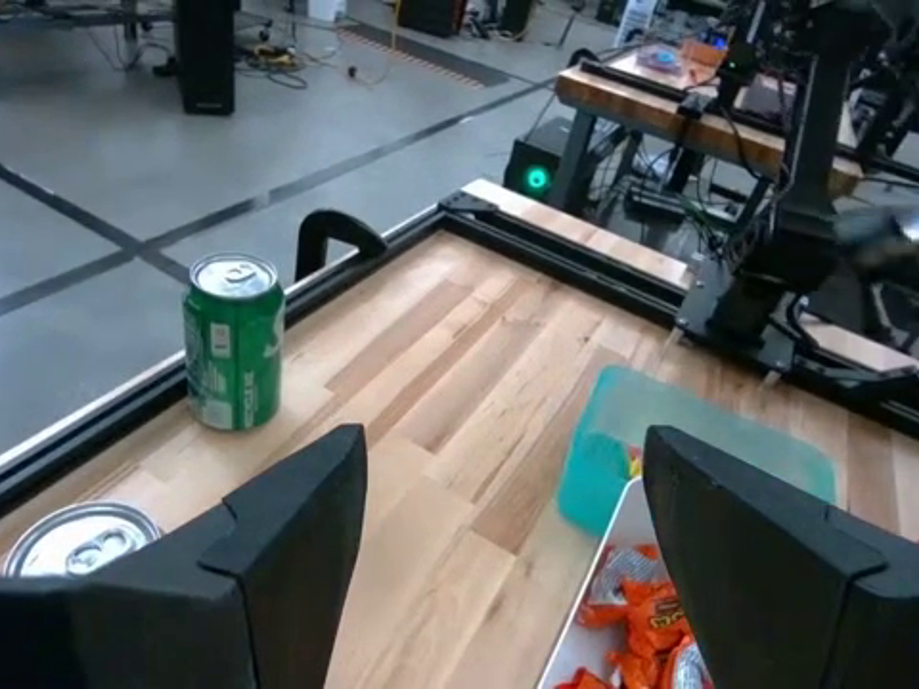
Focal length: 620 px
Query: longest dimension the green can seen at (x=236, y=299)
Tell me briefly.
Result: Around 12.6 cm long.
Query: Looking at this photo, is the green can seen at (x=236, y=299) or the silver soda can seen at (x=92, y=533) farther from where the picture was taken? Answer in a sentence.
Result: My answer is the green can.
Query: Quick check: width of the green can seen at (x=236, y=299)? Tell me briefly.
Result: Something like 6.0 cm.
